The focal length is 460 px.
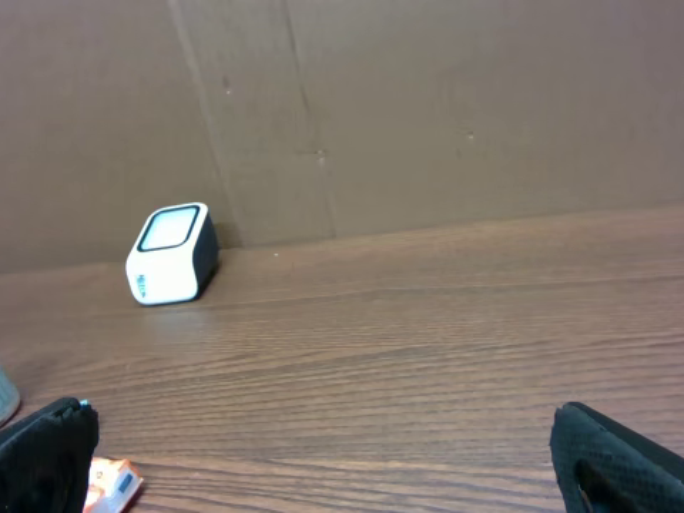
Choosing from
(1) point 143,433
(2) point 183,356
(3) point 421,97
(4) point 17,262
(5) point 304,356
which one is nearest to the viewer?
(1) point 143,433

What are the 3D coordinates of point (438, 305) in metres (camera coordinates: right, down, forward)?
(0.094, 0.048, 0.455)

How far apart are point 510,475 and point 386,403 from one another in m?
0.10

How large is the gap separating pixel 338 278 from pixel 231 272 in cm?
16.0

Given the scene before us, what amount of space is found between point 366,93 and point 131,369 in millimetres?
409

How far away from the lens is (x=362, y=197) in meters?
0.63

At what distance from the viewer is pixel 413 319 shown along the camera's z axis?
1.446ft

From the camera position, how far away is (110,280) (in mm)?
682

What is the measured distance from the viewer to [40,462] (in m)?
0.07

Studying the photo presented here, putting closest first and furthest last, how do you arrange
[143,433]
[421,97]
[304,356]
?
[143,433] < [304,356] < [421,97]

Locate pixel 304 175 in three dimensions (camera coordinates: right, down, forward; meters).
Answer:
(-0.052, -0.109, 0.627)

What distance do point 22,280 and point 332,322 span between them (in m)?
0.61

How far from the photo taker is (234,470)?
0.32 meters

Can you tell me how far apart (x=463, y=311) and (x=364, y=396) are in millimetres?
137

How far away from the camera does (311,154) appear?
0.61m

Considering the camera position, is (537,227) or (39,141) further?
(39,141)

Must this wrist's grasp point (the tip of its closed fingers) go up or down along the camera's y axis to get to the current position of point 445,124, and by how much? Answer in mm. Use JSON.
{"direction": "up", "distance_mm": 195}

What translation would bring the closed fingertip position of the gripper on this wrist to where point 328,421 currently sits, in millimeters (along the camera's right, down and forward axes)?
(-8, 89, 251)

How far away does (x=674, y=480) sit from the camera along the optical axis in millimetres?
66

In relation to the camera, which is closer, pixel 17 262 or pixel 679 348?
pixel 679 348

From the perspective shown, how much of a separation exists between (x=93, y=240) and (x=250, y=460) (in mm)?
583

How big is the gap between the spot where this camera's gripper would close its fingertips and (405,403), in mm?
267

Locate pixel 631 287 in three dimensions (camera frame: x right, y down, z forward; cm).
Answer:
(26.3, 2.8, 42.2)

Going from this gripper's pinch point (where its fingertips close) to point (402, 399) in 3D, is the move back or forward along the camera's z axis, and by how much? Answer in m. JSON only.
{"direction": "forward", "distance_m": 0.256}

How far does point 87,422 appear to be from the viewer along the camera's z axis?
91 mm

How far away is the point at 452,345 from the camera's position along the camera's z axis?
0.40m
